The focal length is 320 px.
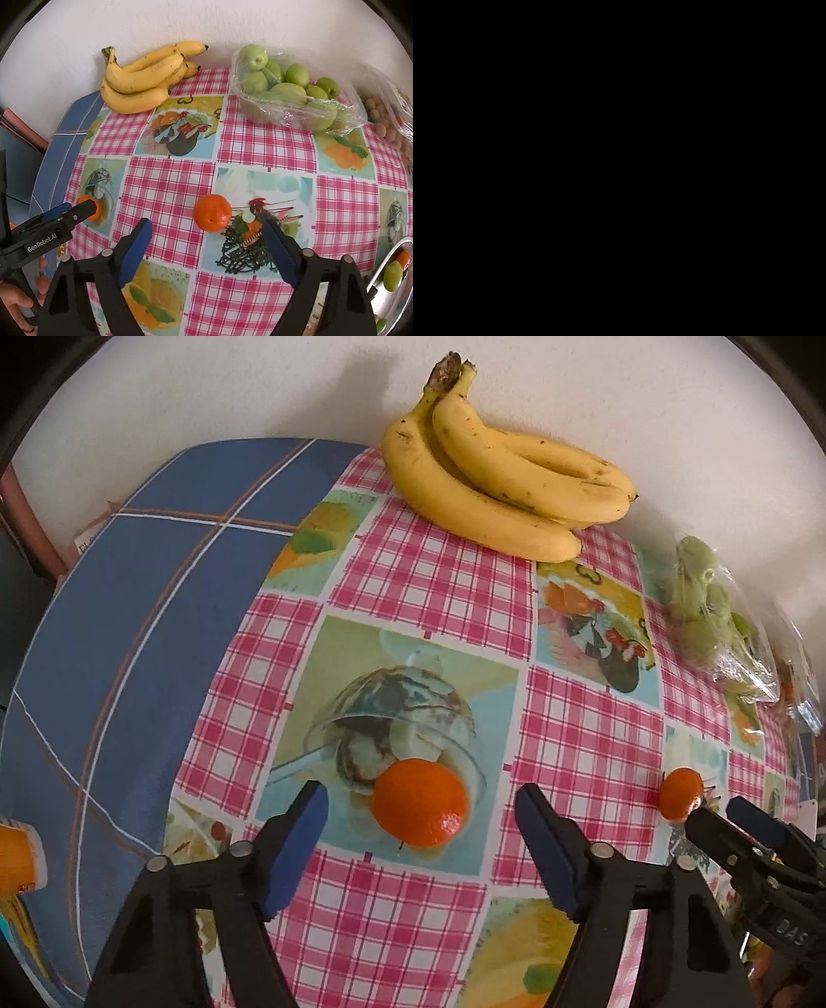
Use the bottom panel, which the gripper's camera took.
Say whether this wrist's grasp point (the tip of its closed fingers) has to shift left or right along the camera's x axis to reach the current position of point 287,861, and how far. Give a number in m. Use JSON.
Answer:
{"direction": "left", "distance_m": 0.033}

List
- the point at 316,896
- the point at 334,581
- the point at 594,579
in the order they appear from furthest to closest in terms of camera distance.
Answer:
the point at 594,579 > the point at 334,581 > the point at 316,896

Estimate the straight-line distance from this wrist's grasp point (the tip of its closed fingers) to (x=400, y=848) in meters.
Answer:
0.038

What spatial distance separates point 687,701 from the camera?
0.647ft

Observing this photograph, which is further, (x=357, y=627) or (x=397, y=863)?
(x=357, y=627)

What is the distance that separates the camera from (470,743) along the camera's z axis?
0.161m

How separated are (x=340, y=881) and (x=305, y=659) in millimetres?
114

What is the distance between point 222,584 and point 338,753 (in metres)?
0.138

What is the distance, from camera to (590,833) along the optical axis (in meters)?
0.155

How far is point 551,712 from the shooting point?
0.174m

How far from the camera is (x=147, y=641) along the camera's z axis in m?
0.150

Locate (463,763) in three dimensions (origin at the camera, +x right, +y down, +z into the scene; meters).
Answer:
(0.023, 0.032, 0.157)

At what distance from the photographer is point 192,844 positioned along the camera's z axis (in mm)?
121

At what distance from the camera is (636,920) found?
13.8 centimetres

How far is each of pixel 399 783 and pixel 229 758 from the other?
0.303 ft

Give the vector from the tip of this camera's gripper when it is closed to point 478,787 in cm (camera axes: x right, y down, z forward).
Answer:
(3.1, 0.9, 2.4)

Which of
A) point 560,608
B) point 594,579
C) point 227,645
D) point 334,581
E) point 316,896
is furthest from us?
point 594,579

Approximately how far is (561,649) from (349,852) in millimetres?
171

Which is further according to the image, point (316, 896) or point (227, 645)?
point (227, 645)

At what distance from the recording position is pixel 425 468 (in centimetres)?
17.7

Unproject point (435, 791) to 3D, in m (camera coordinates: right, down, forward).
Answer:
(0.006, 0.034, 0.116)

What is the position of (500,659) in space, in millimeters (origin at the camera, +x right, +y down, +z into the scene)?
(48, -23, 178)

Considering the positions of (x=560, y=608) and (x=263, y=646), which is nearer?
(x=263, y=646)

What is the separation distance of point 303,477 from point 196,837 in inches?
11.10

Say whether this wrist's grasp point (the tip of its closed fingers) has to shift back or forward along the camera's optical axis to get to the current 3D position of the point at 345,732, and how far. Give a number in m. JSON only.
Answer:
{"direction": "forward", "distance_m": 0.023}

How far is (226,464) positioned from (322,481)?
133mm

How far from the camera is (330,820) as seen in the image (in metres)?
0.139
